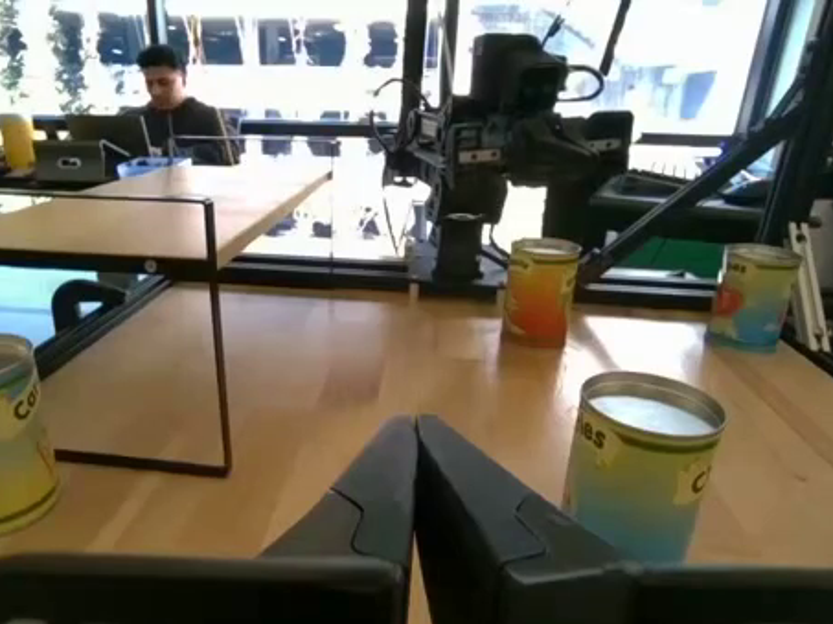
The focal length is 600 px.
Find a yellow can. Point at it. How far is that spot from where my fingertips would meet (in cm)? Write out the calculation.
Where the fingertips would meet: pixel (409, 441), depth ~ 11.0 cm
Yellow can: pixel (543, 258), depth ~ 56.5 cm
Ahead = object depth - fingertip depth = 56.5 - 11.0 = 45.5 cm
Right of the fingertips ~ 16.9 cm
Down from the fingertips ~ -9.4 cm
Total distance = sqrt(ahead**2 + right**2 + down**2) = sqrt(45.5**2 + 16.9**2 + (-9.4)**2) = 49.4 cm
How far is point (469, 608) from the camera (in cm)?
7.1
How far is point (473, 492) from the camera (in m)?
0.074
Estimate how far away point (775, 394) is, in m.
0.519
